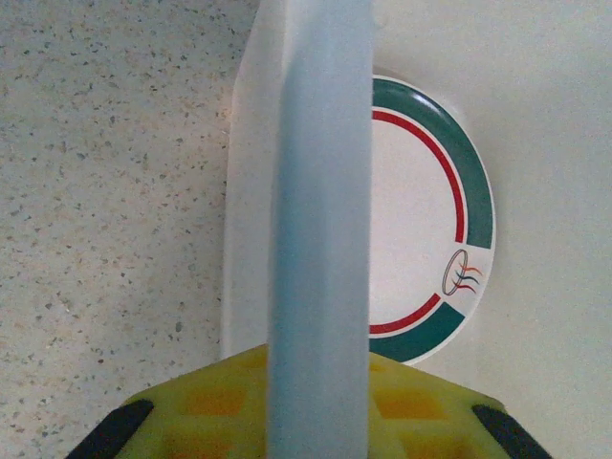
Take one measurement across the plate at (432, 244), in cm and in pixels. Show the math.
True size ~ 16.9 cm
Edges: (430, 354), (435, 102)
Size in the image = sqrt((435 - 430)**2 + (354 - 102)**2) = 252 px
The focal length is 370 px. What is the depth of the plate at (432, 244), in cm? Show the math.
Distance from the camera = focal length * true size / size in the image = 370 * 16.9 / 252 = 24.8 cm
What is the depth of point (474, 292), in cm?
25.7
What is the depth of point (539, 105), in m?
0.234
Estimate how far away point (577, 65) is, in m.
0.210
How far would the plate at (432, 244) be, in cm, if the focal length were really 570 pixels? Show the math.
Distance from the camera = focal length * true size / size in the image = 570 * 16.9 / 252 = 38.2 cm
